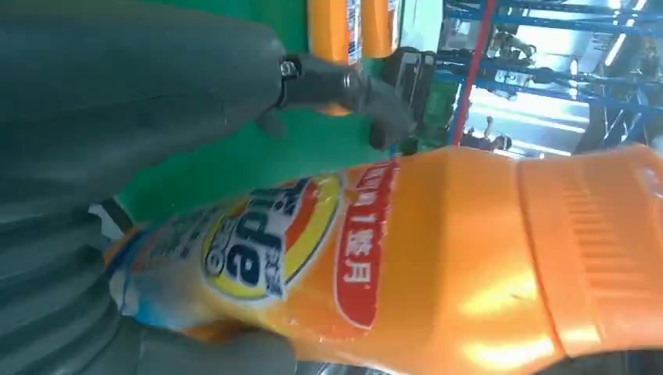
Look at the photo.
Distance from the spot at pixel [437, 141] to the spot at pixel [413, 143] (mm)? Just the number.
193
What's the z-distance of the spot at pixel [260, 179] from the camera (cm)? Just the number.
44.8
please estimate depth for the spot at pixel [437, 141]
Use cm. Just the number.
272.6
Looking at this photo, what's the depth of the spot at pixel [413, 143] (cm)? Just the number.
281.3
